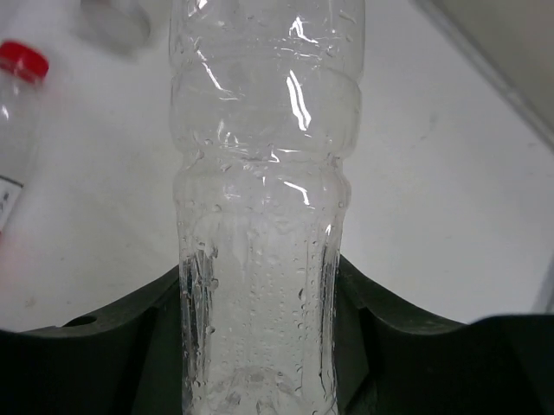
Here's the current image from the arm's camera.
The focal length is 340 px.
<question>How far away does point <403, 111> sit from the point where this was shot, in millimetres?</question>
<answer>The depth is 418 mm.</answer>
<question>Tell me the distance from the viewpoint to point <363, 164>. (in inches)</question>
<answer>The depth is 15 in.</answer>
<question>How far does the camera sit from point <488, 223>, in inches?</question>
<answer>Its depth is about 17 in.</answer>
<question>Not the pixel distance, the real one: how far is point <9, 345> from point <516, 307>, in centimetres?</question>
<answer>Around 53 cm, point to point.</answer>
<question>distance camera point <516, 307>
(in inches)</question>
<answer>17 in.</answer>
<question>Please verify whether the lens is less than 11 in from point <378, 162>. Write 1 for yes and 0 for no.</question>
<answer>0</answer>
